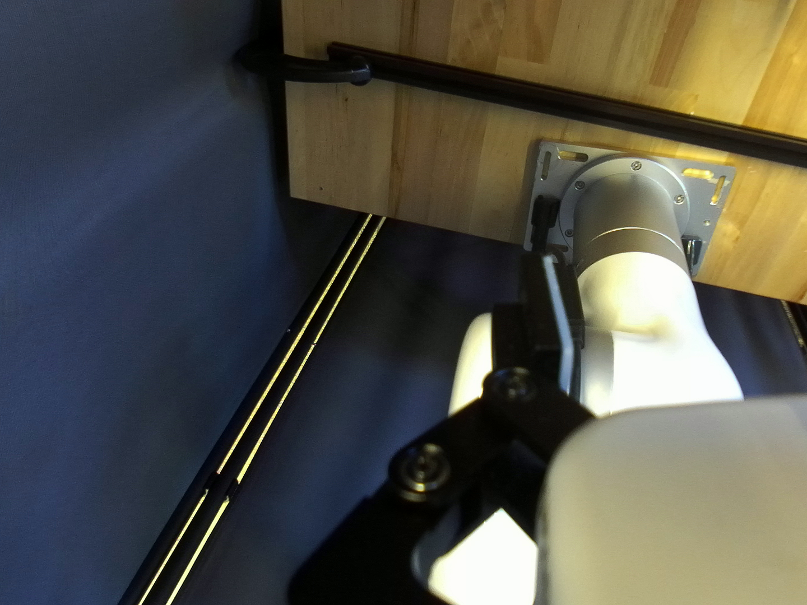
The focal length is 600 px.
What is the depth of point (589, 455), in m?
0.074
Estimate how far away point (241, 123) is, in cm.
55.1
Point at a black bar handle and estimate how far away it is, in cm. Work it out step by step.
Location: (264, 61)
Opposite edges: (235, 57), (371, 74)
Apparent span = √((371 - 235)² + (74 - 57)²) = 137 px
Real span ≈ 11.9 cm
Depth = focal length · real span / apparent span = 600 · 11.9 / 137 = 52.1 cm
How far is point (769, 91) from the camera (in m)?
0.507
